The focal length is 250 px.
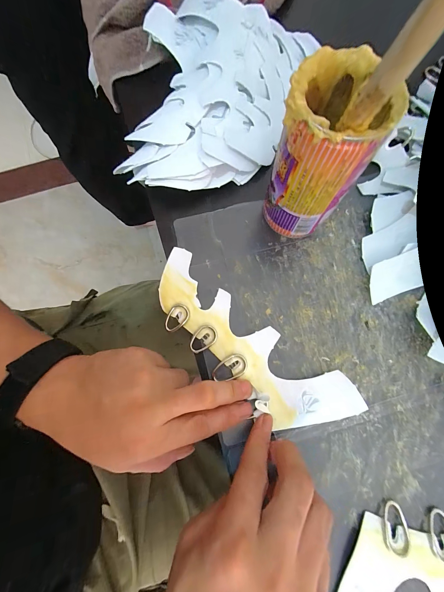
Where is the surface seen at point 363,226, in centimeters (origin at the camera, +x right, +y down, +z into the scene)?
(14.9, -7.3, 25.9)

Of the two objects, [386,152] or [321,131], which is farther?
[386,152]

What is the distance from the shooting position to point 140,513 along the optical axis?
33.3cm

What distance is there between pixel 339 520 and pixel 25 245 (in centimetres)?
134.1

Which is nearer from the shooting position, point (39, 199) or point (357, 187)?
point (357, 187)

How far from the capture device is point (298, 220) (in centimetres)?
22.2

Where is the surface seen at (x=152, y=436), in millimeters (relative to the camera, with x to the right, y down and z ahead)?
(-48, 99, 173)

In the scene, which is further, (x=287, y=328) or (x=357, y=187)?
(x=357, y=187)

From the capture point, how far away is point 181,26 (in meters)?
0.277

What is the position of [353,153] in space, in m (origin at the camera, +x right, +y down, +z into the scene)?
(0.080, -0.086, 0.149)

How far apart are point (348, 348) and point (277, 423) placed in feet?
0.309

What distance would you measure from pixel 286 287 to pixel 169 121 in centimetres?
20.3

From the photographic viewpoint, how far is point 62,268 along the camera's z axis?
1.034 metres

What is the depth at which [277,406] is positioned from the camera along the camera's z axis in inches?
8.50

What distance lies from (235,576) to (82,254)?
1162mm

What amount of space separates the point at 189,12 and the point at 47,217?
1.104 m

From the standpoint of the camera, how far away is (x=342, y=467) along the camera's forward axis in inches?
8.07

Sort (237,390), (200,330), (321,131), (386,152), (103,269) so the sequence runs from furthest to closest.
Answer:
1. (103,269)
2. (386,152)
3. (200,330)
4. (237,390)
5. (321,131)

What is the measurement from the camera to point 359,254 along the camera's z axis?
25.0 cm

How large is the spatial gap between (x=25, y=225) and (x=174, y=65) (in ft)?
3.740

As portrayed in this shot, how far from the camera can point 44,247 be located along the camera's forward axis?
107.9 centimetres

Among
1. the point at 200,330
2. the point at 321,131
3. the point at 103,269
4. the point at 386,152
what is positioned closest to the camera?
the point at 321,131

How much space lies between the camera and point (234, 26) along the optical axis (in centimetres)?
25.9
